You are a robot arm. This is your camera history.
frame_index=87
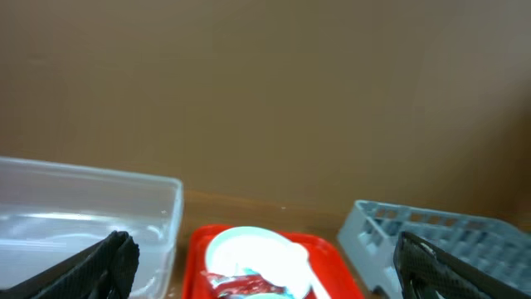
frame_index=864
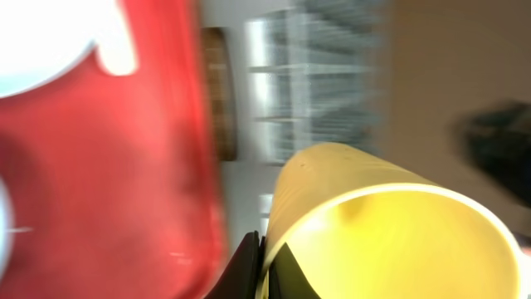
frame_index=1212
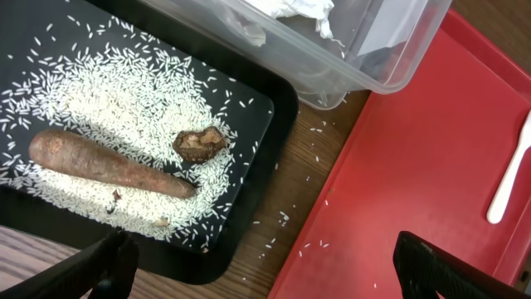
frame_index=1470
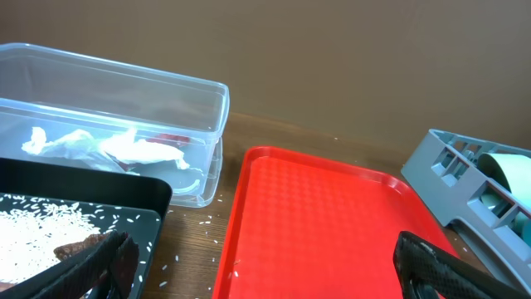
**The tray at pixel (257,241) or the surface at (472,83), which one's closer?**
I'd say the tray at pixel (257,241).

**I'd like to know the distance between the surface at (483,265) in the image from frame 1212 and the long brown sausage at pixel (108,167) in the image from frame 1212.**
approx 44.6 cm

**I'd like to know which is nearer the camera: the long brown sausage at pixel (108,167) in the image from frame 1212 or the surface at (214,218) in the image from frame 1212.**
The long brown sausage at pixel (108,167) in the image from frame 1212 is closest.

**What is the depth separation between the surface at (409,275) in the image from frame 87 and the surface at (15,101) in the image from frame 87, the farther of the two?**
I'd say 44.1 cm.

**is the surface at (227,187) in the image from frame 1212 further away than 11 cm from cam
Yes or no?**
yes

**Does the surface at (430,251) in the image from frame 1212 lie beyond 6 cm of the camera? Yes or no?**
yes

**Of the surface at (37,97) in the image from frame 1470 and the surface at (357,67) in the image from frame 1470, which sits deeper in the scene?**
The farther one is the surface at (357,67) in the image from frame 1470.

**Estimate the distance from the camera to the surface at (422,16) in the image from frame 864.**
That's 72.3 cm.

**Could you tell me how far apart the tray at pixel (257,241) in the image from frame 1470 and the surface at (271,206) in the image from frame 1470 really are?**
Around 6.6 cm, point to point.

